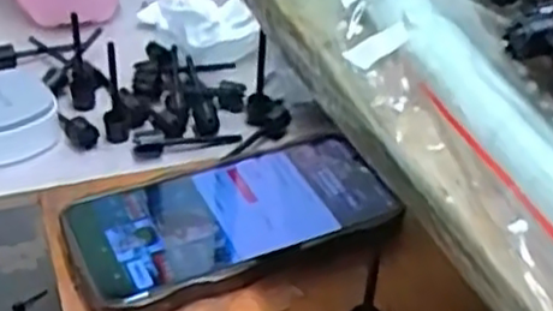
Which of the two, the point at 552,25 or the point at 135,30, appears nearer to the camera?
the point at 552,25

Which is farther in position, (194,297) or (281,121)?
(281,121)

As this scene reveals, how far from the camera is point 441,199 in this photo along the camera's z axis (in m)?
0.251

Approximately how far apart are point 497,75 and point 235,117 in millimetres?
247

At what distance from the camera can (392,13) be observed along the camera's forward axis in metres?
0.309

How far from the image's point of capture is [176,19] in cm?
52.9

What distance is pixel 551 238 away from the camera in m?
0.224

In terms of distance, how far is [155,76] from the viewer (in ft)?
1.682

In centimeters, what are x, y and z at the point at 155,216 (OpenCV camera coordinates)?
(-6.0, 3.1, 40.8)

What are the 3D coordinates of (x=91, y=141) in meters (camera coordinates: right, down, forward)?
(-0.106, -0.008, 0.470)

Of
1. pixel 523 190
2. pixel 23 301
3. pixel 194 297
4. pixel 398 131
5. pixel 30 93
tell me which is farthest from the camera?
pixel 23 301

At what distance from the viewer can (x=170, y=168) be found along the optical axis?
1.527 feet

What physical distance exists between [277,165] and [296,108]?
6.6cm

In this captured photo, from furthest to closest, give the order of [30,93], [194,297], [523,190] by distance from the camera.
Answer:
[30,93], [194,297], [523,190]

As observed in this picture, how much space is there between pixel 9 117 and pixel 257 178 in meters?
0.137

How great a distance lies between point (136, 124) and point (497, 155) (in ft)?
0.889

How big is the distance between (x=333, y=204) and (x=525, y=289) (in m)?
0.218

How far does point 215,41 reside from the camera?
51.8cm

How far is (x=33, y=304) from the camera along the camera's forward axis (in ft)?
4.129

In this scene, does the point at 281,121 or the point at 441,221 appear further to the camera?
the point at 281,121

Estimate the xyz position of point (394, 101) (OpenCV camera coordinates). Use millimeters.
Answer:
(41, -19, 285)

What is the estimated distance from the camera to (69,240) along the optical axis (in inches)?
15.84

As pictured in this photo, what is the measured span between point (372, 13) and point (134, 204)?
6.49 inches
